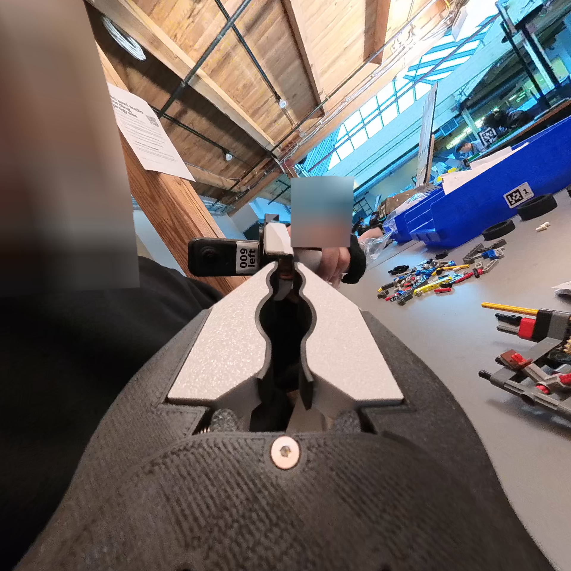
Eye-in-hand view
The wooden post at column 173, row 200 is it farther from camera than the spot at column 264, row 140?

no

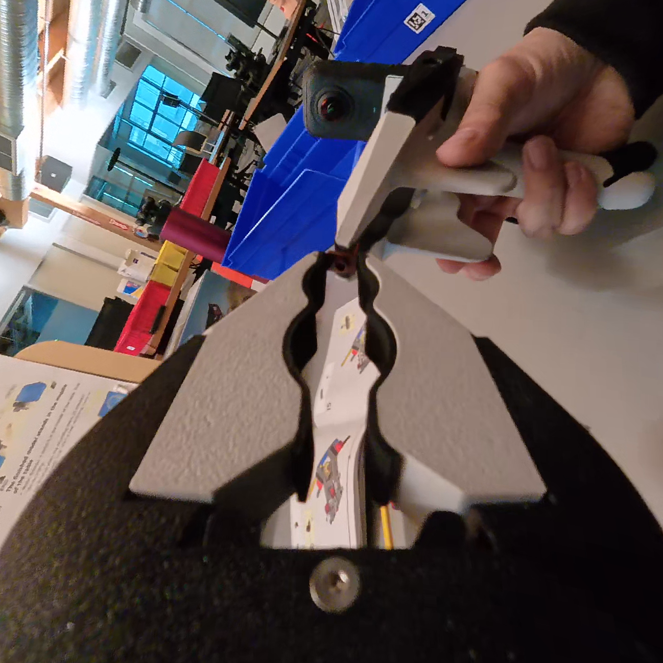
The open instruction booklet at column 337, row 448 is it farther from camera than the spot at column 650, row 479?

yes

